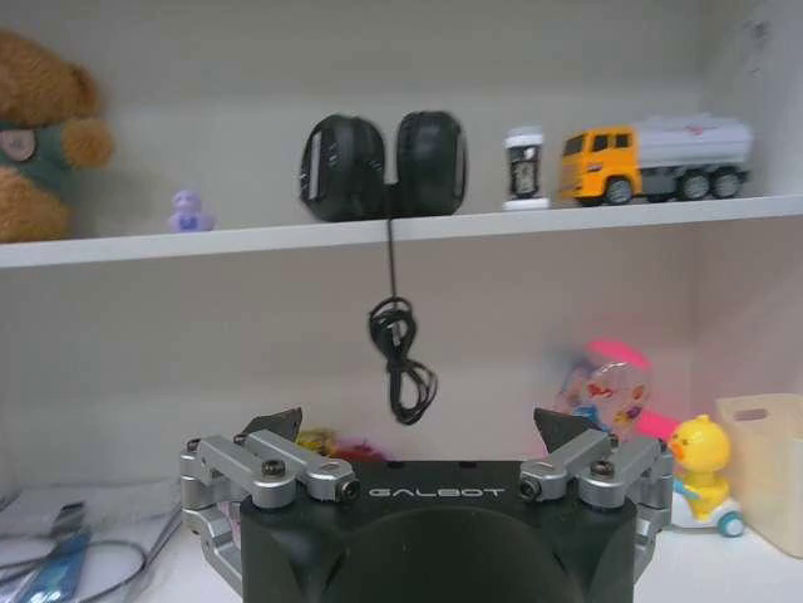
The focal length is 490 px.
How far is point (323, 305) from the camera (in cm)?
65.5
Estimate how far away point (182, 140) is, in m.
0.611
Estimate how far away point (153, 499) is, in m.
0.614
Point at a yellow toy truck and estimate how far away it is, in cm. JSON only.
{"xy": [659, 157], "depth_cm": 55.1}
